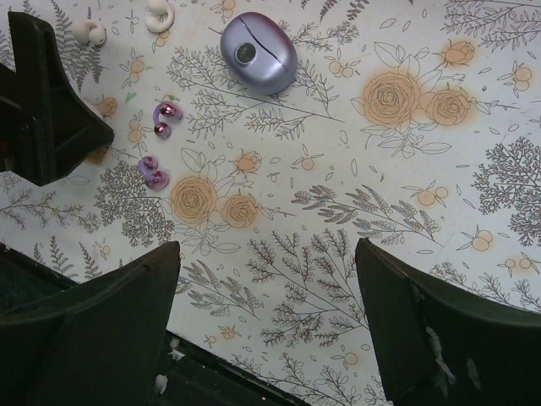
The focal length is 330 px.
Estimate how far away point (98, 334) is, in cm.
7.9
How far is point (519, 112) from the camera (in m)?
0.228
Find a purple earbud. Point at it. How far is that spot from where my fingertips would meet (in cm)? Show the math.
Where the fingertips would meet: pixel (267, 249), depth: about 14.9 cm
Purple earbud: pixel (167, 109), depth: about 26.4 cm
Forward = object depth - fingertip depth = 26.4 - 14.9 = 11.5 cm
Right of the fingertips: about -8.1 cm
Down from the fingertips: about -9.7 cm
Distance = sqrt(forward^2 + right^2 + down^2) = sqrt(11.5^2 + (-8.1)^2 + (-9.7)^2) = 17.1 cm
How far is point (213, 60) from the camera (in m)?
0.273
